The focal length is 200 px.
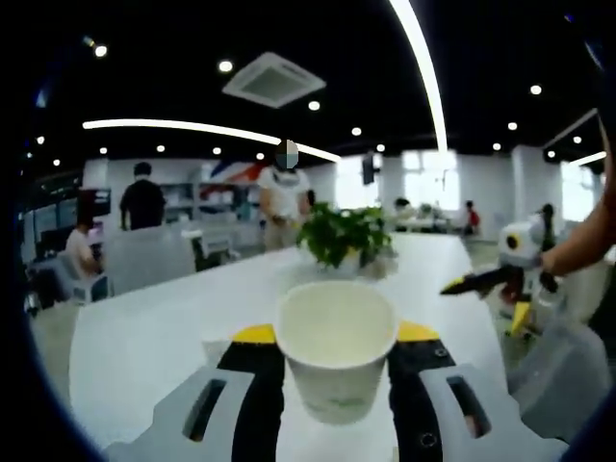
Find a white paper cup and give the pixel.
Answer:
(336, 357)

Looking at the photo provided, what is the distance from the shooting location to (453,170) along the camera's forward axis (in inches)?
179.69

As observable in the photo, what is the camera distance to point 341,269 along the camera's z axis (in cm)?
83.0

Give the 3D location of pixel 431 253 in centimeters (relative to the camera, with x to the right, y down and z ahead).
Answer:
(63.0, 10.2, 114.5)

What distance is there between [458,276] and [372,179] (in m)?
1.579

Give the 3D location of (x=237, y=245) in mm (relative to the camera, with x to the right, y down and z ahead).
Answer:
(-1299, 128, 2720)

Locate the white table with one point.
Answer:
(143,337)

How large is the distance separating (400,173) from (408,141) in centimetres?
100.6

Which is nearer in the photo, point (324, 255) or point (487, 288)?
point (487, 288)

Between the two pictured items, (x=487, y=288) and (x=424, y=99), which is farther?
(x=424, y=99)

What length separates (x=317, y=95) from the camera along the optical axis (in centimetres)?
296.6

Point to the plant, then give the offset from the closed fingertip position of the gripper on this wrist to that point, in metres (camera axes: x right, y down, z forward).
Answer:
[341,236], offset (0.047, -0.053, 0.602)

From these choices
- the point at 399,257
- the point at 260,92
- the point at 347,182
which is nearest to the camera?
the point at 399,257

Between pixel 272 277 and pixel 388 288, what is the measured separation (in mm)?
473

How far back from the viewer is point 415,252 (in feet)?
3.861

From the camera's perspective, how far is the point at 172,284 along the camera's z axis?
699 millimetres

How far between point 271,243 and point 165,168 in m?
4.326

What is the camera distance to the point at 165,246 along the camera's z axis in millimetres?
766

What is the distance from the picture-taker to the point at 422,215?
385.6 centimetres

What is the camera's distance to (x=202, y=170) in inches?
174.21
